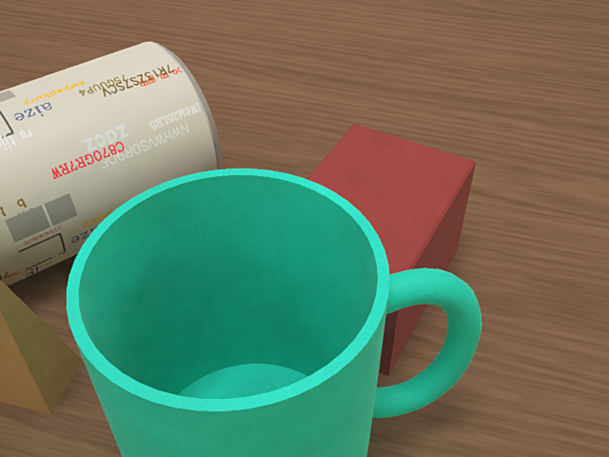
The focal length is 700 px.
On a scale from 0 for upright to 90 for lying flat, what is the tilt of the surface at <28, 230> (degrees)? 7°
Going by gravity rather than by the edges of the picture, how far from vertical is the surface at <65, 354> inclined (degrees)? 0°
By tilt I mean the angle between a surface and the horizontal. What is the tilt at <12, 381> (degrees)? 90°
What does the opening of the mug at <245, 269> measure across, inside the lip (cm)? 7 centimetres
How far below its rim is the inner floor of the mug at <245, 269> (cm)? 9 centimetres
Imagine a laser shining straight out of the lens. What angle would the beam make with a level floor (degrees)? 44°
